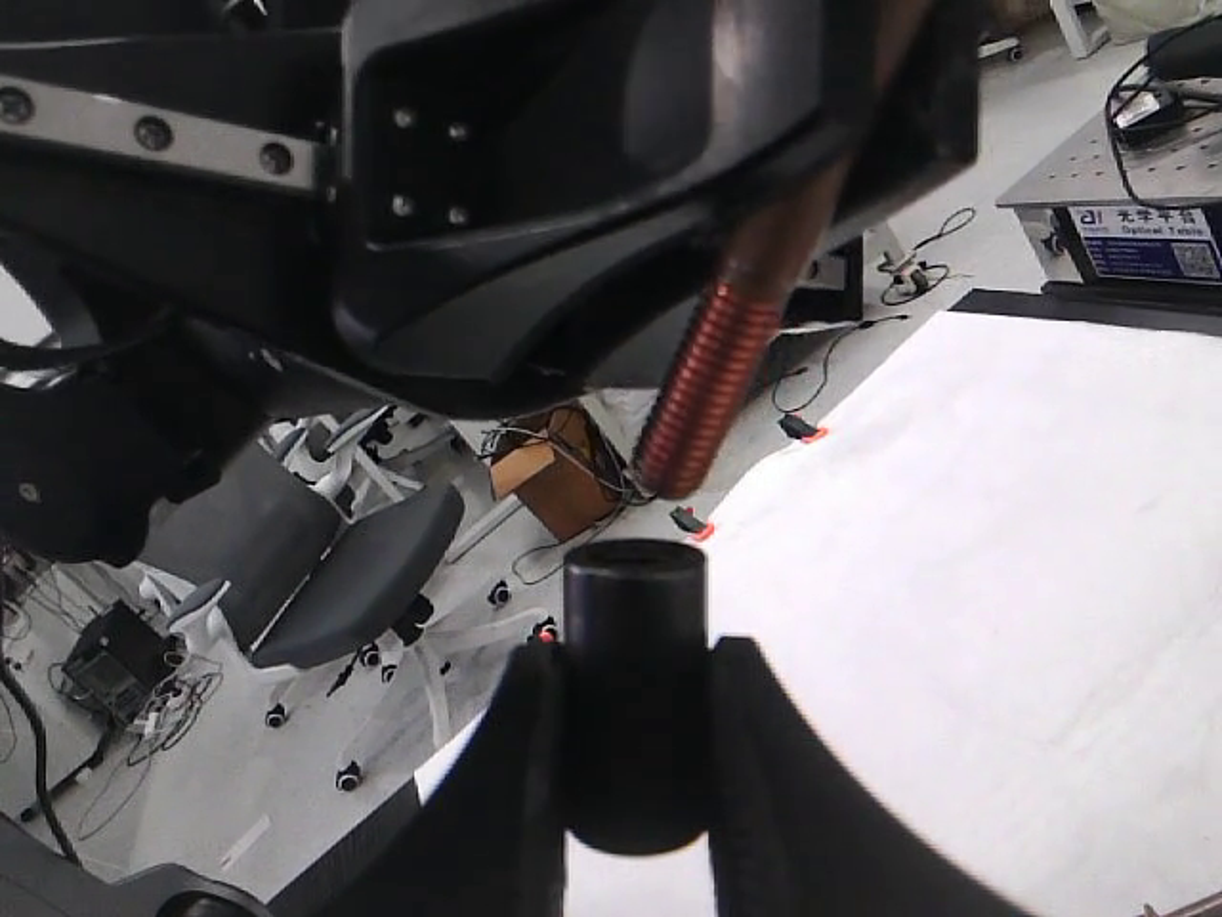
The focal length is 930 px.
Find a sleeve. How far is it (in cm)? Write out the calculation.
Pixel: (634, 734)
Opposite edges: (637, 539), (637, 854)
Apparent size = 854 - 539 = 315 px
Actual size ~ 3.4 cm
Distance = focal length * actual size / apparent size = 930 * 3.4 / 315 = 10.0 cm
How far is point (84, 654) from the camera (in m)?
3.49
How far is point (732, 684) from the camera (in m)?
0.10
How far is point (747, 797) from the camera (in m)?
0.08
